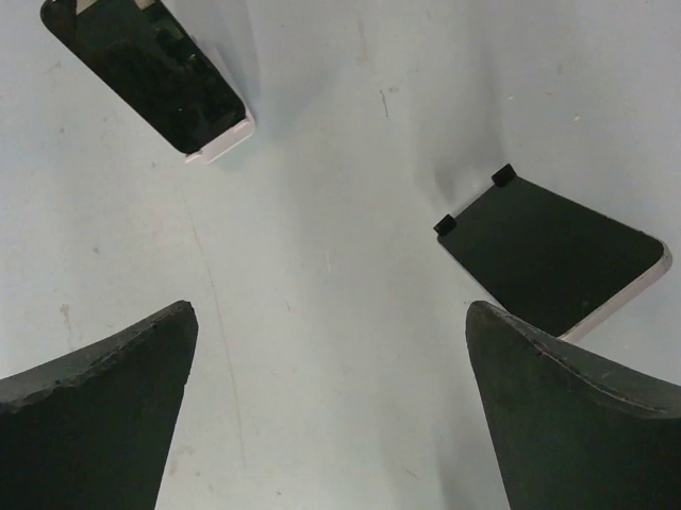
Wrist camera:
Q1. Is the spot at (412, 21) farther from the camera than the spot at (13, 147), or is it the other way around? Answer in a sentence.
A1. That would be the spot at (13, 147).

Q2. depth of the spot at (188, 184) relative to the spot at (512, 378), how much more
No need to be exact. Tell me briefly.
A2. 32 centimeters.

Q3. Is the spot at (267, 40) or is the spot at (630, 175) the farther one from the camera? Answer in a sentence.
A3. The spot at (267, 40) lies farther out.

